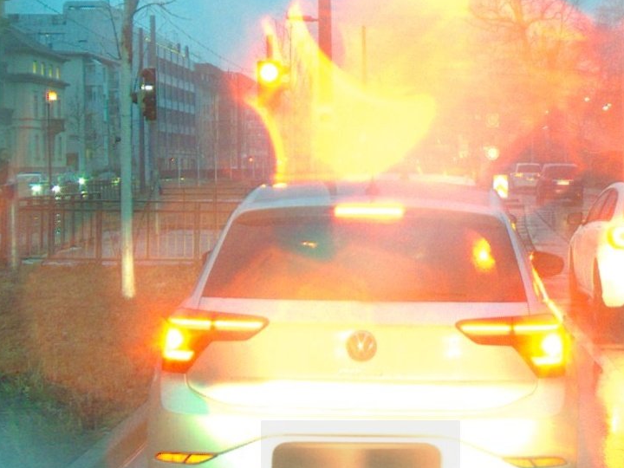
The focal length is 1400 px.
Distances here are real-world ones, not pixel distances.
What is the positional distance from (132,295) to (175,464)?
9692 mm

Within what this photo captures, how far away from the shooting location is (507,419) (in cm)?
514

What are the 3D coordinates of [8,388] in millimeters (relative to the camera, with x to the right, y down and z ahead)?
(-1885, 919, 9068)

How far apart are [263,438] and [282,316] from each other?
0.43m

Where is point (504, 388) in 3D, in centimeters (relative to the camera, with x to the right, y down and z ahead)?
(71, 54, 513)

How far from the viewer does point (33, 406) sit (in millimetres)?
8508

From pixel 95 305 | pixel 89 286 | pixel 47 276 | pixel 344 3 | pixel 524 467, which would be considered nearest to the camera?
pixel 524 467

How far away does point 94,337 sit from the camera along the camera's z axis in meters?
11.9

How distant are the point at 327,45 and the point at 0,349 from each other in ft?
69.2

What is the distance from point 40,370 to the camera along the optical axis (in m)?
9.71

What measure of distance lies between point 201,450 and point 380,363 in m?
0.73

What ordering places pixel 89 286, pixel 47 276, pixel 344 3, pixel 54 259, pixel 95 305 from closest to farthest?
pixel 95 305
pixel 89 286
pixel 47 276
pixel 54 259
pixel 344 3

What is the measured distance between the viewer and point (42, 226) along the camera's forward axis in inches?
925

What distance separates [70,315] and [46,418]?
19.9 ft

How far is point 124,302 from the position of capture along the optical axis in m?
14.5

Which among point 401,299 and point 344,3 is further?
point 344,3

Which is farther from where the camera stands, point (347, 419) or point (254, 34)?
point (254, 34)

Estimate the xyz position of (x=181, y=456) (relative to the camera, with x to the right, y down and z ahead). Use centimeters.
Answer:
(-47, 77, 524)

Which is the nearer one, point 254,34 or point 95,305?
point 95,305

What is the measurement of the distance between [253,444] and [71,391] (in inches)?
159

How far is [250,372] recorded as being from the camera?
520cm

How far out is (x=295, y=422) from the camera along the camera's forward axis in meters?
5.16

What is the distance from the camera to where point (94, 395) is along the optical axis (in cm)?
874
